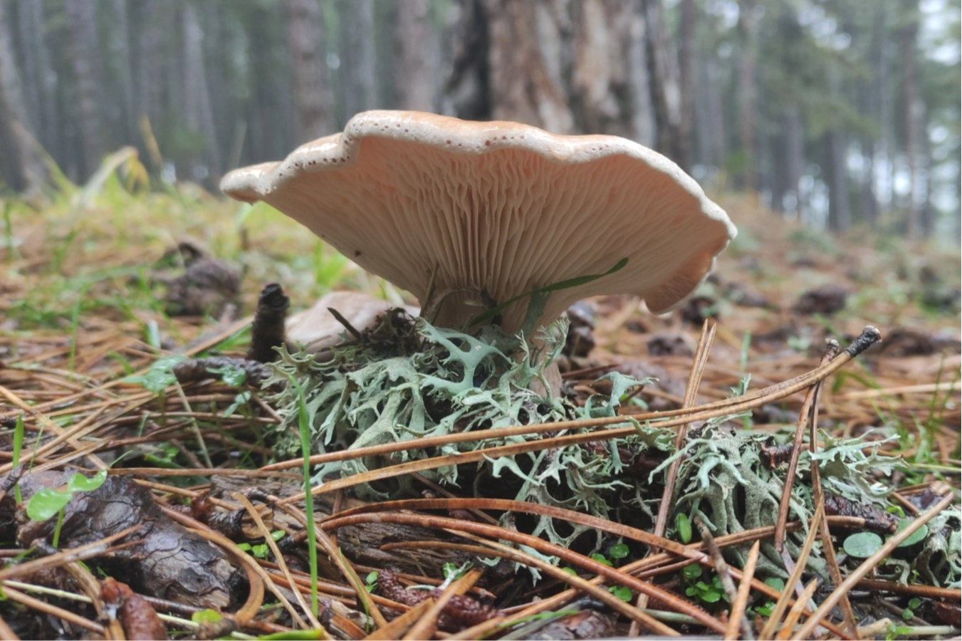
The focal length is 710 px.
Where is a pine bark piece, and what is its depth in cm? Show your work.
Location: (147, 559)
Edge pixels: (21, 480), (230, 590)
Apparent size = √((230 - 21)² + (590 - 480)²) = 236 px
Actual size ≈ 4.1 cm
Depth = focal length · actual size / apparent size = 710 · 4.1 / 236 = 12.3 cm
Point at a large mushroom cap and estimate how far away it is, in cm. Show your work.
Location: (498, 211)
Edge pixels: (224, 176), (728, 238)
Apparent size = √((728 - 224)² + (238 - 176)²) = 508 px
Actual size ≈ 10.8 cm
Depth = focal length · actual size / apparent size = 710 · 10.8 / 508 = 15.1 cm
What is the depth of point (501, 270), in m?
0.164
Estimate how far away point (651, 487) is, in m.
0.142
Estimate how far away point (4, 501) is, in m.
0.129
